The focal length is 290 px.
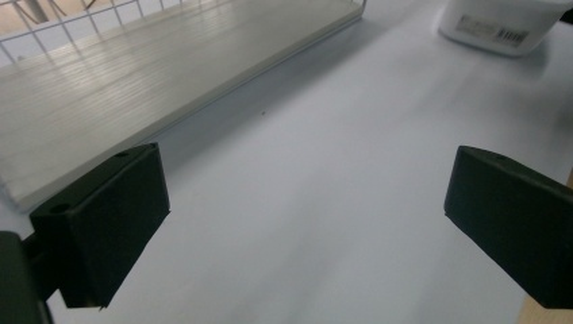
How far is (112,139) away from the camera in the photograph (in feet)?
0.69

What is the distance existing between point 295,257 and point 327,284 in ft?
0.08

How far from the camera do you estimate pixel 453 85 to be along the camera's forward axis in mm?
298

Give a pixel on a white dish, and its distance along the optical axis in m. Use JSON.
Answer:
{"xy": [500, 23], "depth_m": 0.309}

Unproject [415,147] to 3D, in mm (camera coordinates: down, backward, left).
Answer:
(-12, -243, -107)

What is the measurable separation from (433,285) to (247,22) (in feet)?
1.00

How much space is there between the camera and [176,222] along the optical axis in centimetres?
19.0

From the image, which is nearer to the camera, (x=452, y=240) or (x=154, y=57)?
(x=452, y=240)

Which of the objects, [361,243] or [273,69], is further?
[273,69]

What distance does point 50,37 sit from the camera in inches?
11.90

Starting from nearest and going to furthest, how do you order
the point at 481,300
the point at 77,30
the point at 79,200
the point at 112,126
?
the point at 79,200, the point at 481,300, the point at 112,126, the point at 77,30

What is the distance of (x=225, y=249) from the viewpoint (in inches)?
7.13

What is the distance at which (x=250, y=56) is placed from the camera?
0.28 m

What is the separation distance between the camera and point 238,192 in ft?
0.68

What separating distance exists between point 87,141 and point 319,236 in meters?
0.18

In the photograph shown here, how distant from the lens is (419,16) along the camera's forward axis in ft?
1.27

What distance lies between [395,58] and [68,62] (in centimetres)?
32.5

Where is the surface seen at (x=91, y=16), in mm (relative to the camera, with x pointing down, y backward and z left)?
(-161, -321, 216)
